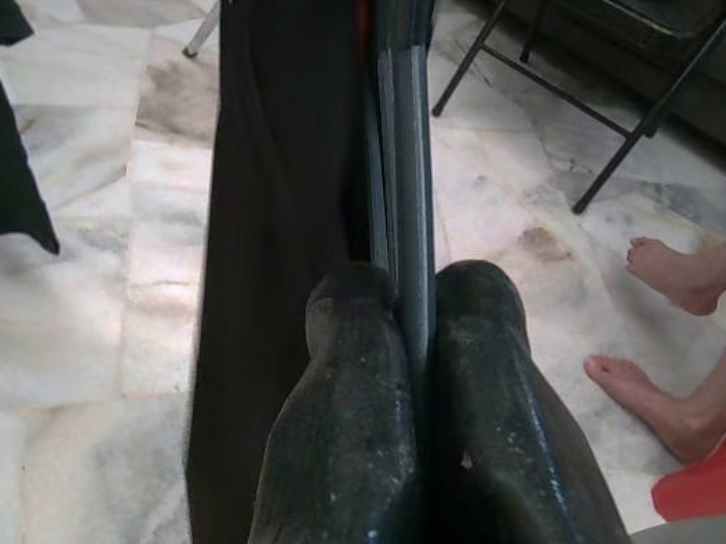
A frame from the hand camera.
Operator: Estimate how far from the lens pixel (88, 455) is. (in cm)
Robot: ~73.3 centimeters
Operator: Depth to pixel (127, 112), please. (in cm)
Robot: ~112.3 centimeters
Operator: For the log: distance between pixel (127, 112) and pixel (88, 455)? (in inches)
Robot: ~27.6 inches
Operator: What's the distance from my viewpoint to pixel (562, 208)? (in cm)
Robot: ~120.5 centimeters
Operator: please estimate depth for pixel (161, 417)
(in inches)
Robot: ~30.7 inches
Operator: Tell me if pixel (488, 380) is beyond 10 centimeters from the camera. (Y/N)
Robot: N
